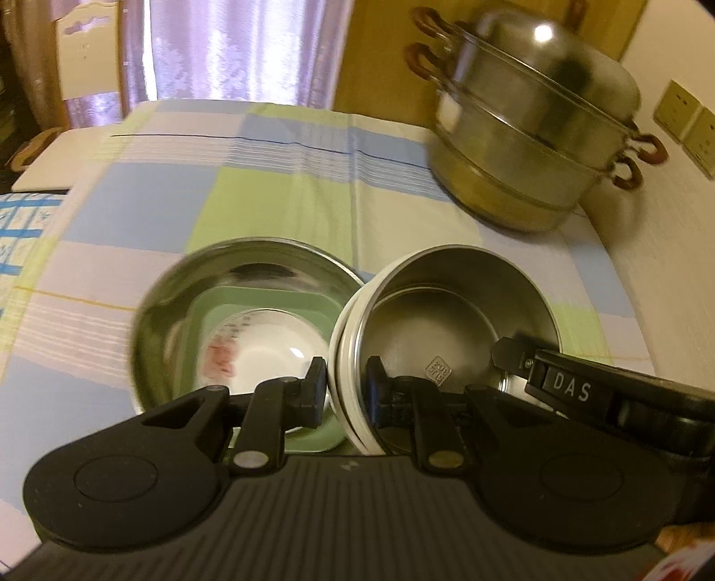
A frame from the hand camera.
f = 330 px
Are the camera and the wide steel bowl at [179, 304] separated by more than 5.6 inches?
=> Yes
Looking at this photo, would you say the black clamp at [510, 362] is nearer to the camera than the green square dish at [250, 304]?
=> Yes
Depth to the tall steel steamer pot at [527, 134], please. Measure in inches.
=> 12.3 inches
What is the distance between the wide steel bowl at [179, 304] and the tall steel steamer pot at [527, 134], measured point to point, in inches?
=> 15.7 inches
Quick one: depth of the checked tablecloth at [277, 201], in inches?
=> 15.2 inches
